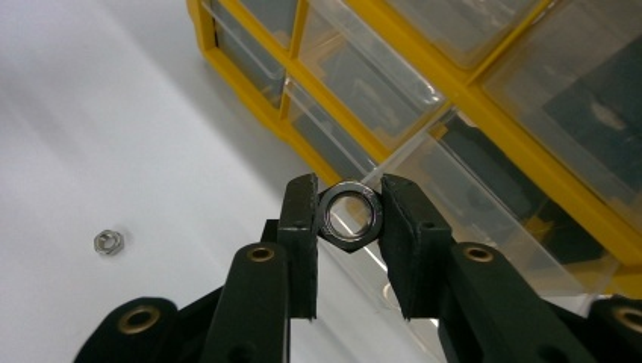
1. Can you tell if the point at (191, 189) is more than 30 inches away from the camera?
No
2. Can you tell if the point at (49, 171) is more than 21 inches away from the camera?
No
3. Can you tell if the point at (256, 40) is more than 6 inches away from the camera?
Yes
4. Can you tell if the point at (147, 52) is more than 10 inches away from the camera?
Yes
5. Can you tell if the point at (100, 114) is more than 6.9 inches away from the camera?
Yes
6. Can you tell if the point at (211, 136) is more than 6 inches away from the camera?
Yes
7. What's the depth of the point at (137, 62) in this frame? In inches, please. Round it. Answer in a sentence.
Relative to the camera, the point at (137, 62) sits at a depth of 15 inches.
8. How far apart, point to point, are the point at (147, 52) and the point at (100, 114)? In inches, please. Round it. Answer in a sentence.
A straight line from the point at (147, 52) to the point at (100, 114) would be 4 inches long.
